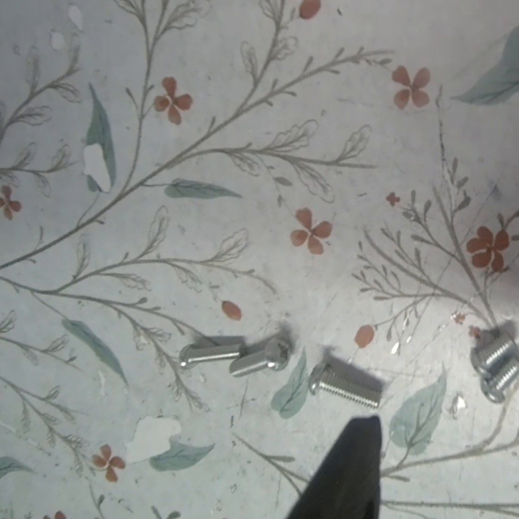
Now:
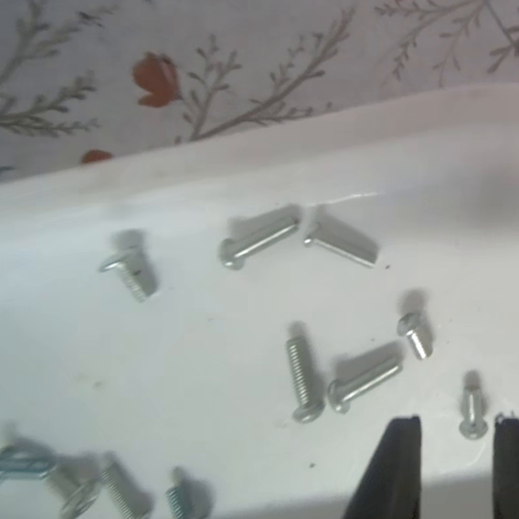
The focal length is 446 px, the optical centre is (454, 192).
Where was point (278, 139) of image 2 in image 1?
out of view
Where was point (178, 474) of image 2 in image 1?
out of view
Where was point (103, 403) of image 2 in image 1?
out of view
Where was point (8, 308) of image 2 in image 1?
out of view
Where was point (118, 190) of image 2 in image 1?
out of view
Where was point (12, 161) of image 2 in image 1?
out of view
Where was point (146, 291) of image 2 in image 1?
out of view
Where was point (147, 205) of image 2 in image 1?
out of view
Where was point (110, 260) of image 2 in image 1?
out of view
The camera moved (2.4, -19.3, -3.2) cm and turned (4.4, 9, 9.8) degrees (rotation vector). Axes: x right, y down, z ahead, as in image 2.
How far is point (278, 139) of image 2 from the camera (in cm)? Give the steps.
Same point in image 1: out of view, so can't triangulate
Estimated depth ~ 13.9 cm
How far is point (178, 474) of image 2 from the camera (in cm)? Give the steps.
Same point in image 1: out of view, so can't triangulate
Estimated depth ~ 14.8 cm
